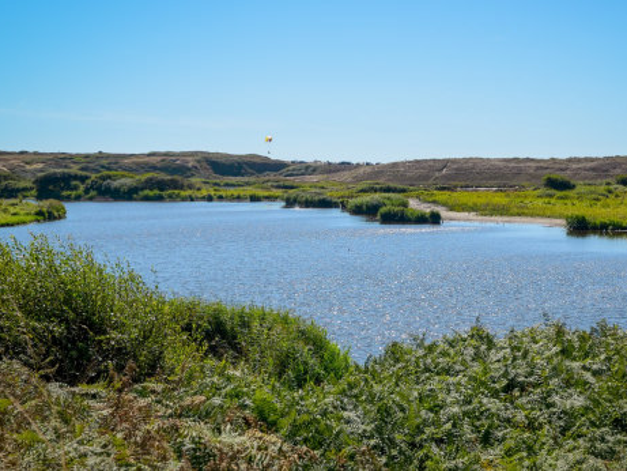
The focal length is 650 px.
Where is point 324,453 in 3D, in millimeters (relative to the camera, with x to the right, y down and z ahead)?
(118, 2207, 6628)

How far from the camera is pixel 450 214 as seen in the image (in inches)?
2344

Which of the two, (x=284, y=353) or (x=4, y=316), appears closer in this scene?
(x=4, y=316)

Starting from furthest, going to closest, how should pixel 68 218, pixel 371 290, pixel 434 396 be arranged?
pixel 68 218 > pixel 371 290 > pixel 434 396

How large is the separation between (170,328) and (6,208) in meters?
56.6

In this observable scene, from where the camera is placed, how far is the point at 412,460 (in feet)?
21.8

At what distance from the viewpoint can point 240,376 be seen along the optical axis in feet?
29.5

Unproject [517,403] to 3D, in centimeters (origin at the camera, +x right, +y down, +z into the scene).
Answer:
(251, 207, 786)

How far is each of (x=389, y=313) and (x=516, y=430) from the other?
12.5 m

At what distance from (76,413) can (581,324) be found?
14.9 metres

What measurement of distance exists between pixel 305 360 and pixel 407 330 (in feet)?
18.9

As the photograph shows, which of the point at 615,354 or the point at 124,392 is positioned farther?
the point at 615,354

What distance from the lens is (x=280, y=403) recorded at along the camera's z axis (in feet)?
25.6

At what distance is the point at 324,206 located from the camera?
251 feet

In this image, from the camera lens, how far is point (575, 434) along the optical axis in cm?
713

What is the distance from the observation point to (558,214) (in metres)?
52.1

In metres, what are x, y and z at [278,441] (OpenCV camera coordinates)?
(-0.29, 1.77, 5.67)

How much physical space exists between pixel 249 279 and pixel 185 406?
19.4 metres

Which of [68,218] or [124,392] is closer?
[124,392]

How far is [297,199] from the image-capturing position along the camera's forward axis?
79856mm

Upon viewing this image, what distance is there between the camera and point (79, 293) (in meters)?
10.5

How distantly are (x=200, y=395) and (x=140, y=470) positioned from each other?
6.84 feet

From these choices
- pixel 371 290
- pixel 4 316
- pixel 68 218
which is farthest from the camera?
pixel 68 218
